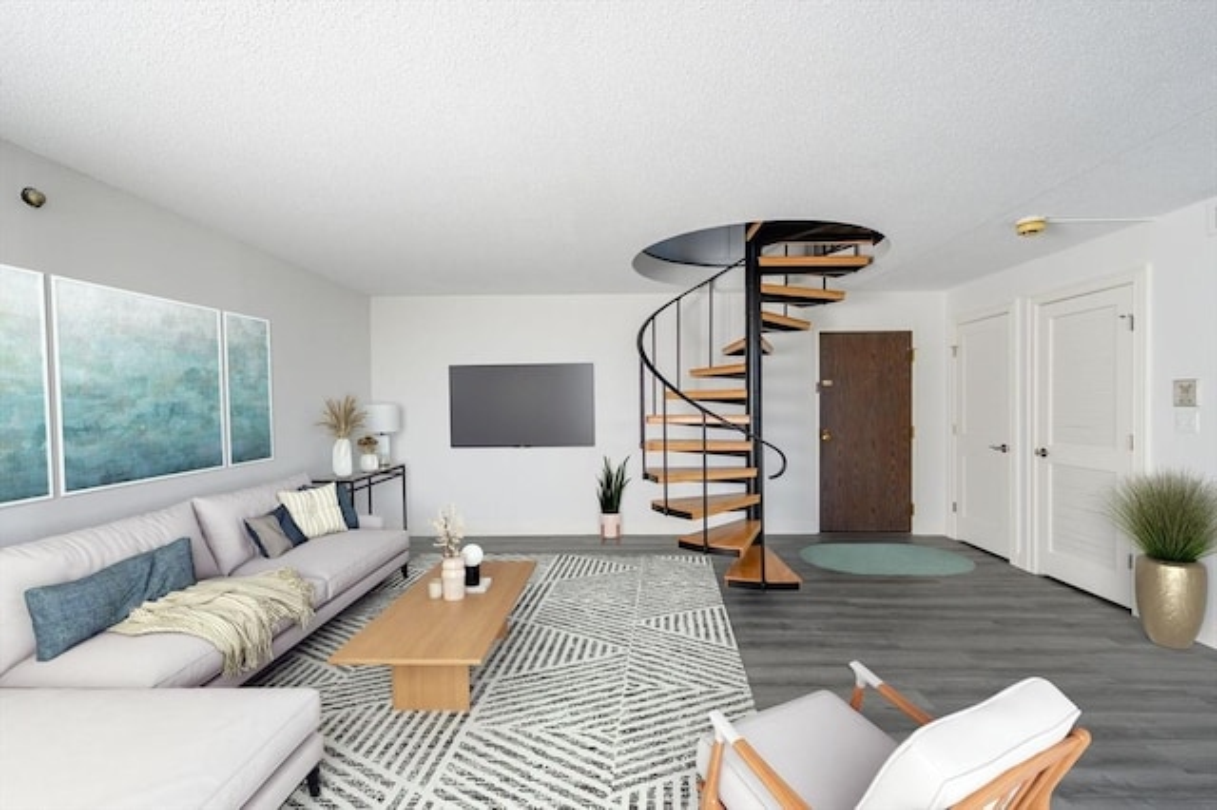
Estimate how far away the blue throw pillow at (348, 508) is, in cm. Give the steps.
Opposite edges: (342, 482), (352, 529)
Physical size ≈ 35.7 cm
Apparent size = √((352 - 342)² + (529 - 482)²) = 48 px
Focal length ≈ 500 px
Distance from the camera = focal length · physical size / apparent size = 500 · 35.7 / 48 = 371.9 cm
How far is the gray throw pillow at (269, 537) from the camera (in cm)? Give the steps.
Opposite edges: (258, 515), (280, 556)
Physical size ≈ 28.0 cm
Apparent size = √((280 - 258)² + (556 - 515)²) = 47 px
Distance from the camera = focal length · physical size / apparent size = 500 · 28.0 / 47 = 297.9 cm
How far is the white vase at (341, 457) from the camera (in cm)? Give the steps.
Opposite edges: (342, 438), (343, 477)
Physical size ≈ 32.6 cm
Apparent size = √((343 - 342)² + (477 - 438)²) = 39 px
Distance from the camera = focal length · physical size / apparent size = 500 · 32.6 / 39 = 417.9 cm
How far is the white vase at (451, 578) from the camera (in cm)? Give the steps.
Opposite edges: (452, 557), (453, 601)
Physical size ≈ 23.3 cm
Apparent size = √((453 - 452)² + (601 - 557)²) = 44 px
Distance from the camera = focal length · physical size / apparent size = 500 · 23.3 / 44 = 264.8 cm
